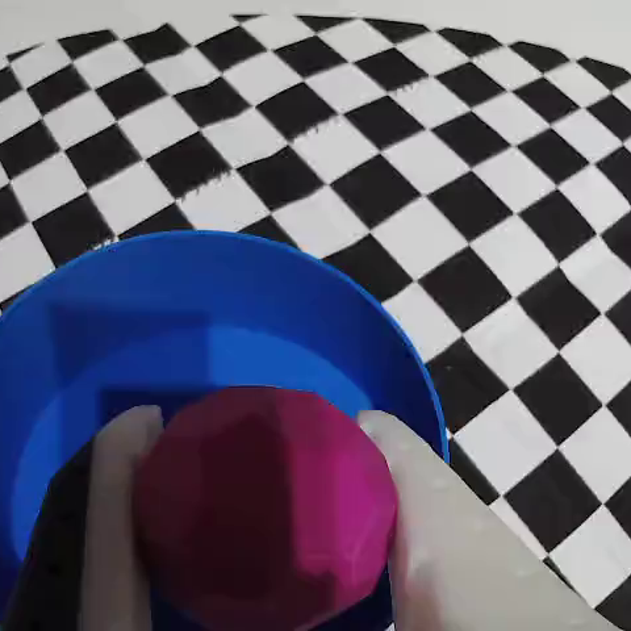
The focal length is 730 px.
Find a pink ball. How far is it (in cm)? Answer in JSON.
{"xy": [267, 496], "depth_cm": 8.5}
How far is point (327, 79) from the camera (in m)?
0.242
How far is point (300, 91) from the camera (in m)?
0.239
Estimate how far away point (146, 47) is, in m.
0.254
